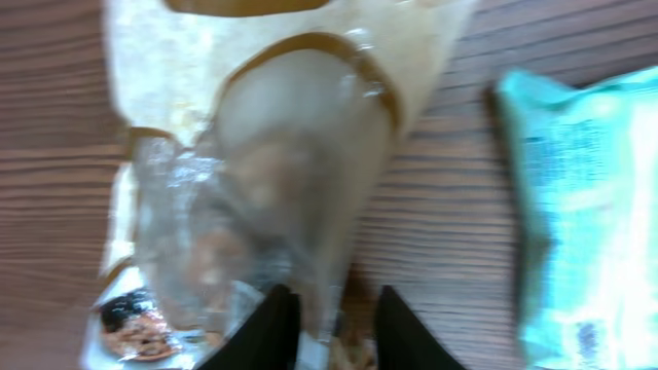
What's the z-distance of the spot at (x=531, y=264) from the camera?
13.8 cm
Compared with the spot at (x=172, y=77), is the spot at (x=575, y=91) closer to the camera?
Yes
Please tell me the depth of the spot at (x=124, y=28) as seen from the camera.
15.0 cm
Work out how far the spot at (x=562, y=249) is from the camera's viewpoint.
12.5 cm
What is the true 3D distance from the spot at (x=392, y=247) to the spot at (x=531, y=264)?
5.7 cm
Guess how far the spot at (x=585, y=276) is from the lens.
12.6 cm
